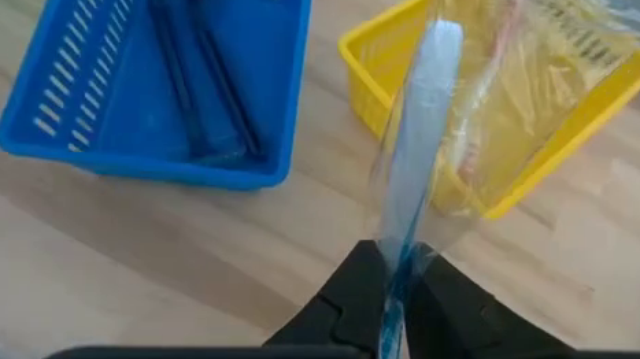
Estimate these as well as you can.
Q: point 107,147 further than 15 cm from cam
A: yep
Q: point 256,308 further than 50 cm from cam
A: nope
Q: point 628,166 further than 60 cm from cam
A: nope
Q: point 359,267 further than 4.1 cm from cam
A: yep
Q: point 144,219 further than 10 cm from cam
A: yep
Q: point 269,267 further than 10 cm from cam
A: yep
